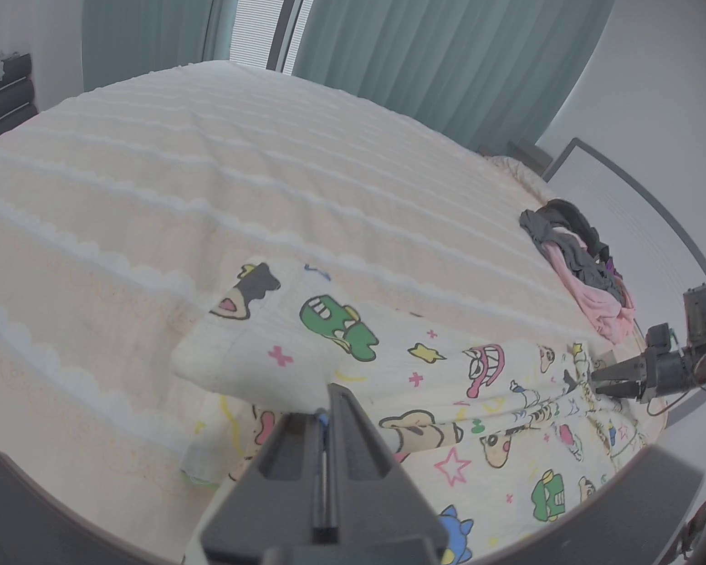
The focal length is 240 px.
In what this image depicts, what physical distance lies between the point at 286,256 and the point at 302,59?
4.849ft

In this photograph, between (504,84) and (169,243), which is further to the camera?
(504,84)

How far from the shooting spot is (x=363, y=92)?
3.722 feet

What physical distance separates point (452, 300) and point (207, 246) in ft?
0.74

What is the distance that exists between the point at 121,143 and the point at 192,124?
114 millimetres

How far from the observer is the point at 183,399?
9.2 centimetres

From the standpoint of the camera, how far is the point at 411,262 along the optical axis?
0.24m

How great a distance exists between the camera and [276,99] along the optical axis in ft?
1.51

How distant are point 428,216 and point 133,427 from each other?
36.9 centimetres

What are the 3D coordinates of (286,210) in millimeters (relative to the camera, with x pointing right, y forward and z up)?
(-62, 210, 68)

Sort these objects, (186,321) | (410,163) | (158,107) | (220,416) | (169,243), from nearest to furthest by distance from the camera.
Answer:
1. (220,416)
2. (186,321)
3. (169,243)
4. (158,107)
5. (410,163)

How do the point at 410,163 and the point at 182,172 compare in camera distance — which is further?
the point at 410,163

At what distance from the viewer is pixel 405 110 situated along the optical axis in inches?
47.81

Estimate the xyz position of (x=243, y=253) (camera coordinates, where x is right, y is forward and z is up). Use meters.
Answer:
(-0.081, 0.163, 0.021)

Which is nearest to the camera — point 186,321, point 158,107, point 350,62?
point 186,321

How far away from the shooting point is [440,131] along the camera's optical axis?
4.328ft

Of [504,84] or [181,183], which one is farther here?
[504,84]

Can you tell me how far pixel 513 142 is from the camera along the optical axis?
138.8 centimetres

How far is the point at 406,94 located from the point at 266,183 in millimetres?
1416

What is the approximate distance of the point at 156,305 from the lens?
111 mm

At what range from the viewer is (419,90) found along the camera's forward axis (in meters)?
1.12

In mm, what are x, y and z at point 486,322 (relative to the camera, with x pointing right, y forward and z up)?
(139, 229, -42)

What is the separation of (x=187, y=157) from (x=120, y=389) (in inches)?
9.56
